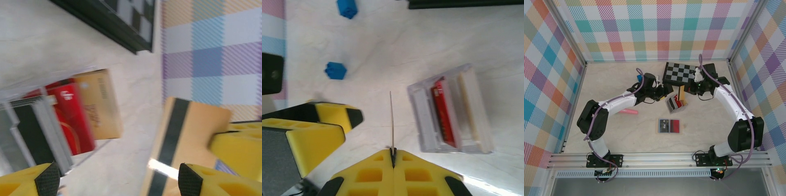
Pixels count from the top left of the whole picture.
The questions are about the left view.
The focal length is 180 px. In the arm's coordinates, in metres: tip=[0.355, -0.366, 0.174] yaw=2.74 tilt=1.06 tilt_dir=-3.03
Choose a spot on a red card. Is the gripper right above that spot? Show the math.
Red card: pixel (73, 115)
Going straight down, the gripper lands at: (2, 144)
Error right in the picture ~ 0.056 m
Error up in the picture ~ 0.025 m
Picture right, in the arm's axes = (cos(yaw), sin(yaw)) = (cos(2.74), sin(2.74)) = (-0.920, 0.391)
Picture up, in the arm's axes = (-sin(yaw), cos(yaw)) = (-0.391, -0.920)
Move = error right * picture right + error up * picture up = 0.056 * (-0.920, 0.391) + 0.025 * (-0.391, -0.920) = (-0.061, -0.001) m
Target = tip + move = (0.355, -0.366) + (-0.061, -0.001) = (0.294, -0.367) m
Distance to move = sqrt((-0.061)**2 + (-0.001)**2) = 0.061 m
Lined up (within 0.02 m)? 0.061 >= 0.02, so no
